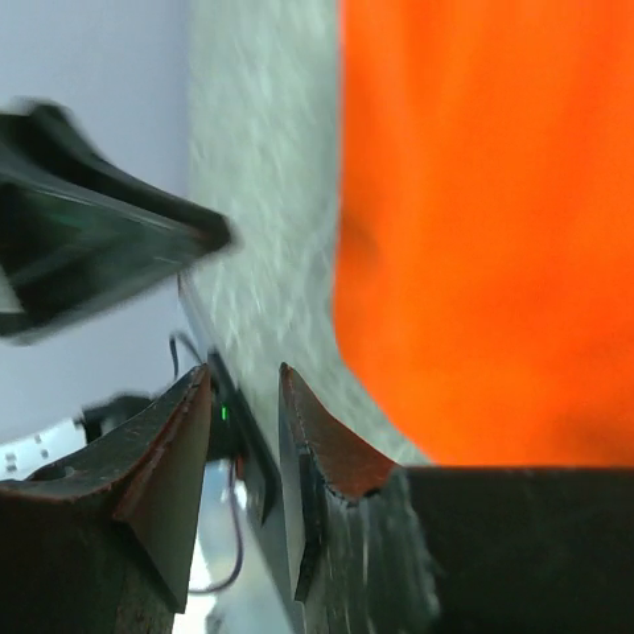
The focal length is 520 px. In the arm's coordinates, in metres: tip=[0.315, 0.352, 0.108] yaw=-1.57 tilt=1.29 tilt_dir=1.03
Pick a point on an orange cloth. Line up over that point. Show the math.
Orange cloth: pixel (505, 274)
Spot straight below the gripper: (439, 349)
Error right in the image ≈ 0.022 m
Error up in the image ≈ 0.031 m
Image right, in the arm's axes = (cos(yaw), sin(yaw)) = (cos(-1.57), sin(-1.57)) = (0.001, -1.000)
Image up, in the arm's axes = (-sin(yaw), cos(yaw)) = (1.000, 0.001)
Move = error right × image right + error up × image up = 0.022 × (0.001, -1.000) + 0.031 × (1.000, 0.001) = (0.031, -0.022) m
Goal = tip + move = (0.315, 0.352) + (0.031, -0.022) = (0.346, 0.330) m
Distance to move = √(0.031² + (-0.022)²) = 0.038 m
Already lined up (within 0.02 m)? 0.038 ≥ 0.02, so no
